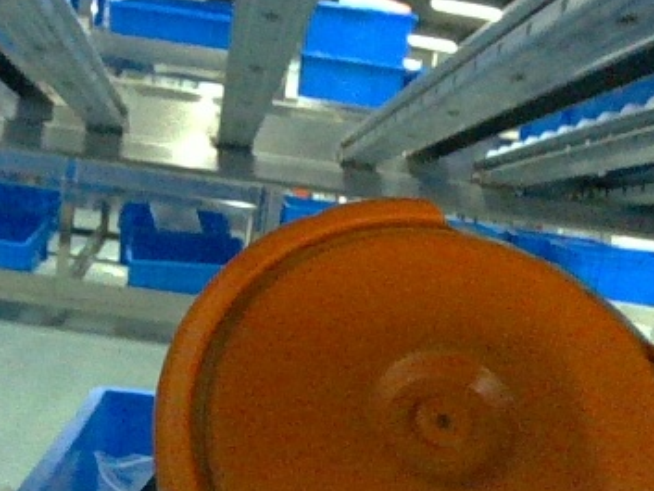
Operator: From the camera, how far is point 415,438? Give it in inches.
Robot: 2.5 in
Operator: From the camera, how far is the round orange plastic cap at 441,471? Give it in inches.
Robot: 2.4 in
Operator: From the camera, how far is point 630,21? Give it in inches.
Robot: 13.9 in
Operator: From the camera, how far is point 616,336? Give it in inches.
Robot: 2.7 in
Operator: From the camera, how far is point 150,151? Give it in inches.
Robot: 32.4 in
